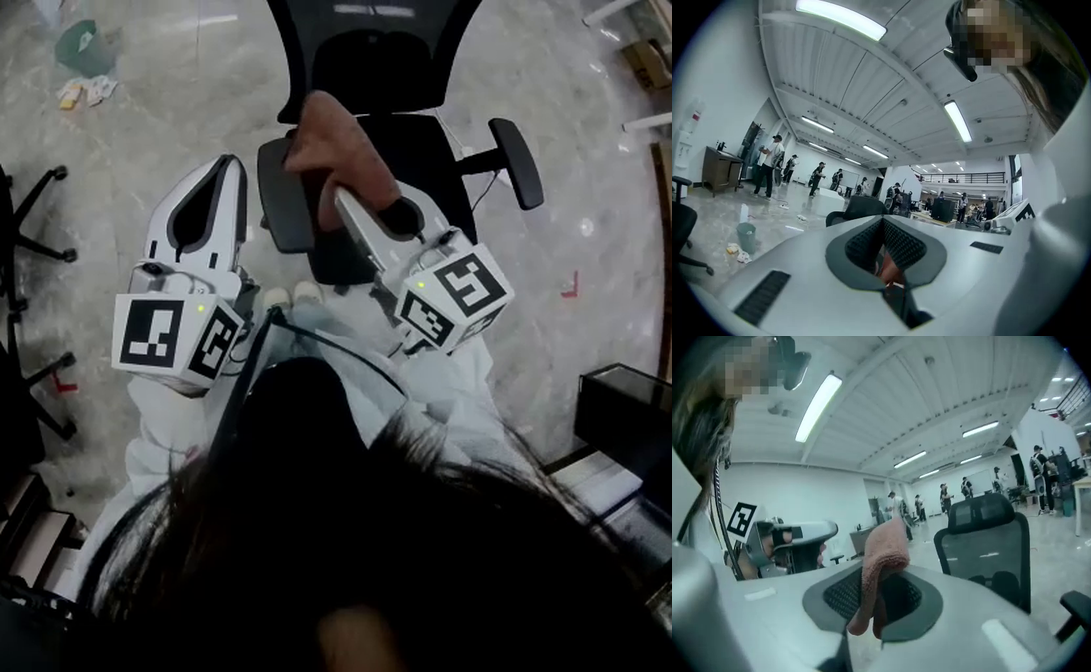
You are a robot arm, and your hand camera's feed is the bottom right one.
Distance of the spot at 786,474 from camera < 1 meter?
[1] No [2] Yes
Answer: 1
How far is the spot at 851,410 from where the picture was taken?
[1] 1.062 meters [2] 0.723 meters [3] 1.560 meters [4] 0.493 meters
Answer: 3
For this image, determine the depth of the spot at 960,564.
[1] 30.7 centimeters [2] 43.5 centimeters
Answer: 2
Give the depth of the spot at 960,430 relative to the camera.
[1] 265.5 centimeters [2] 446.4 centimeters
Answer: 1
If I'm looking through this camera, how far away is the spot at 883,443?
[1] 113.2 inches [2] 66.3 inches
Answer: 1
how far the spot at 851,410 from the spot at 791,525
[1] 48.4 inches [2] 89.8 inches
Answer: 2
